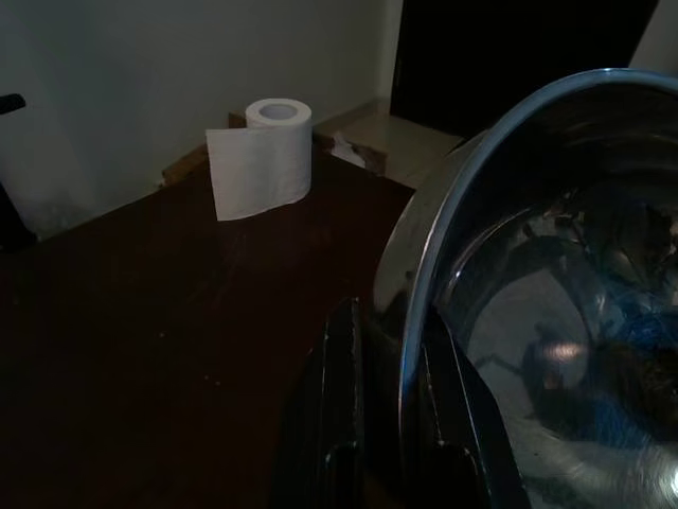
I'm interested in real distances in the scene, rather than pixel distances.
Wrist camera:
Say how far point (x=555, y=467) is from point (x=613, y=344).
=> 1.8 inches
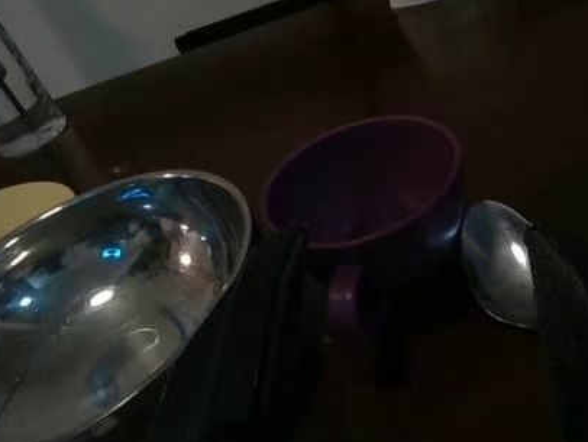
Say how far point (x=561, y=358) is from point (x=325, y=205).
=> 7.4 inches
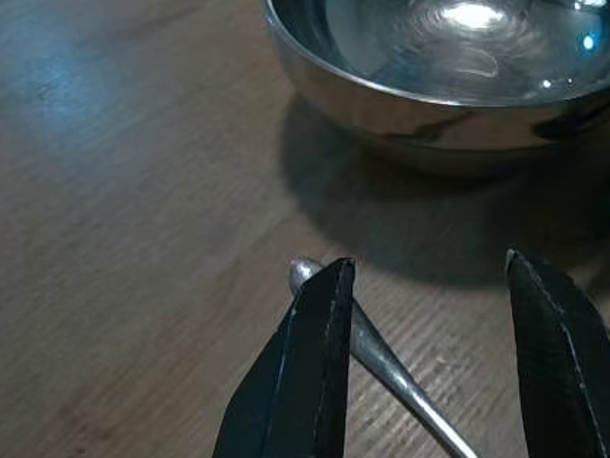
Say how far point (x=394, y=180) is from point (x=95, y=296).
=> 4.6 inches
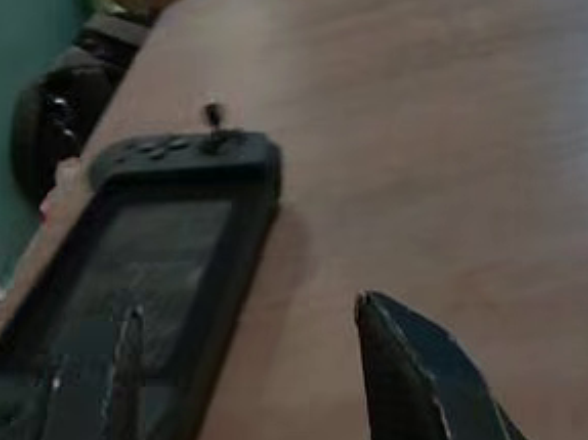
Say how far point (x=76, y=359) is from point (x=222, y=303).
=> 8.2 inches
